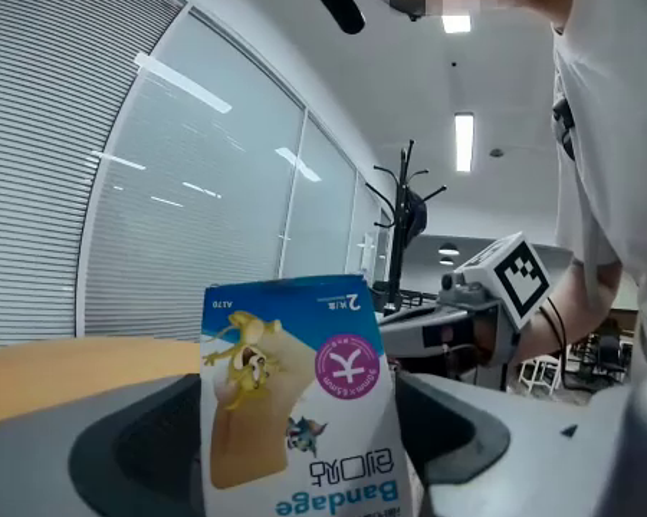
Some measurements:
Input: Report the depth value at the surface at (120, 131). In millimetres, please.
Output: 548 mm.
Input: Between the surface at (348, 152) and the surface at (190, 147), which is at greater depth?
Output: The surface at (348, 152).
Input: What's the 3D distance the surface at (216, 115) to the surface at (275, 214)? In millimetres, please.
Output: 686 mm.
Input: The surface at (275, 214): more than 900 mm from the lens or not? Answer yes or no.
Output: Yes.
